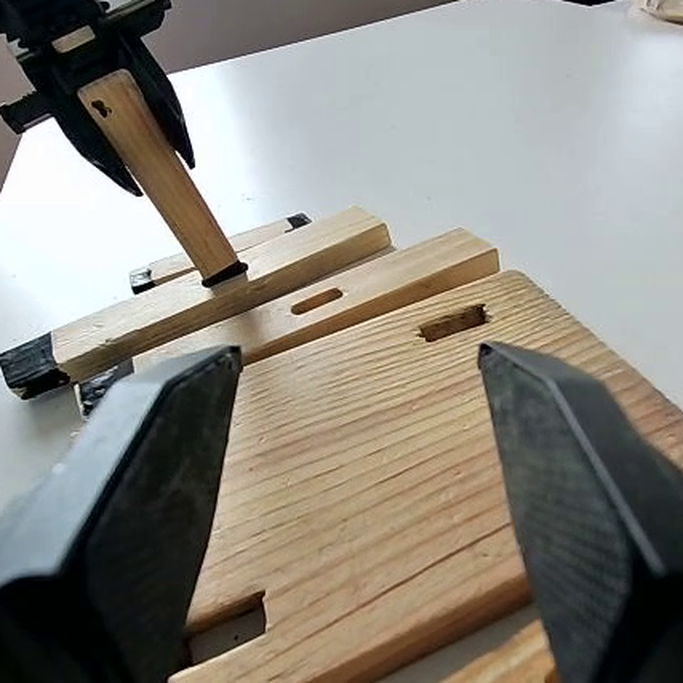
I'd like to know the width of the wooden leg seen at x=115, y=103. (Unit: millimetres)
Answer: 23 mm
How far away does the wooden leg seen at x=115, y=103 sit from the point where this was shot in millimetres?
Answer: 227 mm
